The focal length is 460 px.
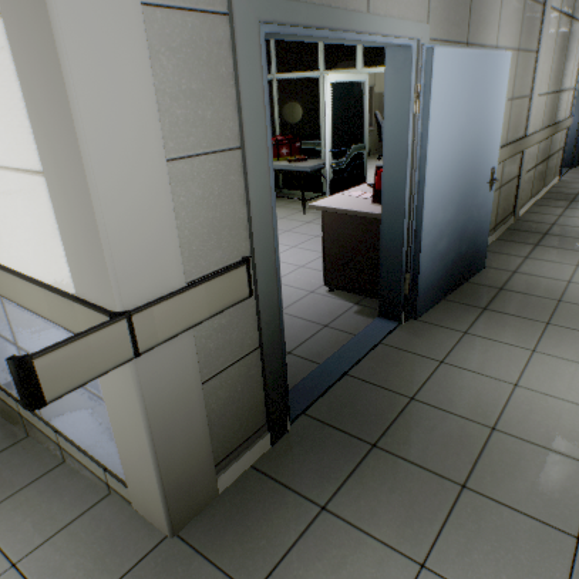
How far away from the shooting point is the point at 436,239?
367cm

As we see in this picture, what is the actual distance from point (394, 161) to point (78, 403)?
2546 mm

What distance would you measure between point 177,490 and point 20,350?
126 centimetres

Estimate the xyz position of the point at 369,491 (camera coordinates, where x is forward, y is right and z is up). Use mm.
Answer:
(2252, 398, -1001)

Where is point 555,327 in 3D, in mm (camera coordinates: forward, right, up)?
(3576, 2130, -305)

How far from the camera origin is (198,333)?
1973 millimetres

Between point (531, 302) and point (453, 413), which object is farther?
point (531, 302)

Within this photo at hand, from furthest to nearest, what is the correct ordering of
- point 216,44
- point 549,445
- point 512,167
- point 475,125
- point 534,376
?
point 512,167, point 475,125, point 534,376, point 549,445, point 216,44

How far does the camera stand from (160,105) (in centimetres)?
159

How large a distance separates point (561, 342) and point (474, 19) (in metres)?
2.67

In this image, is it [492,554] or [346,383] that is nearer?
[492,554]

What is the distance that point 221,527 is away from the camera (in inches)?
83.7

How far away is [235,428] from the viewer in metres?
2.32

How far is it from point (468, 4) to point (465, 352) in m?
2.69

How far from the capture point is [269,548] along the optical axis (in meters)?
2.01

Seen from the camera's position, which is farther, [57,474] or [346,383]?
[346,383]

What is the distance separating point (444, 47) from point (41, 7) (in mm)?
2626

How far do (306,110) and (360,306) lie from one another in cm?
490

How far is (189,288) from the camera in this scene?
181cm

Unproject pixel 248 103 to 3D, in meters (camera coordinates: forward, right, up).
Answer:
(1.88, -0.17, 0.77)

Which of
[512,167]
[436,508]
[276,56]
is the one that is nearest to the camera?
[436,508]

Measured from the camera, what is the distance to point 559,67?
6620 millimetres

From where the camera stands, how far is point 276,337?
7.83 ft
